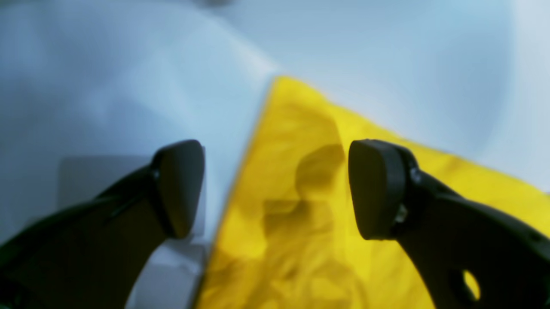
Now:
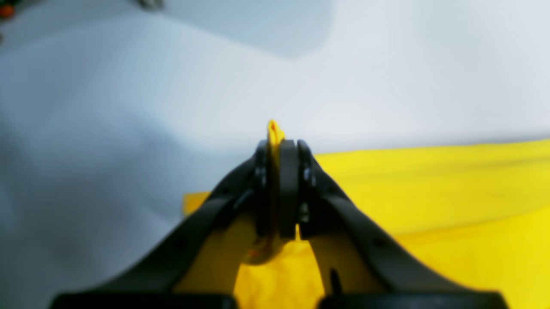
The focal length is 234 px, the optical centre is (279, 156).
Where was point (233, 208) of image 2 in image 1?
on the gripper
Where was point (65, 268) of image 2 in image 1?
out of view
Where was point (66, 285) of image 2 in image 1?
out of view
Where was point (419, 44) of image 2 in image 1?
out of view
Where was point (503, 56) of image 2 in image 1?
out of view
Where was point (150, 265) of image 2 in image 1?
on the gripper
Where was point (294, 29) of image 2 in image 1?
[393, 116]
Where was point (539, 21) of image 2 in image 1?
out of view
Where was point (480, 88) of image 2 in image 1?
out of view
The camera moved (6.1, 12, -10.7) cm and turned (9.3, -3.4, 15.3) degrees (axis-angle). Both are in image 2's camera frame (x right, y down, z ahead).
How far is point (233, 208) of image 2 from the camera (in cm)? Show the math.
Same point in image 1: it moves with the camera, so can't triangulate
Depth by eye: about 7.8 cm
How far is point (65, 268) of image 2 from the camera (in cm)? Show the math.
Same point in image 1: out of view, so can't triangulate
Depth by eye: about 19.3 cm
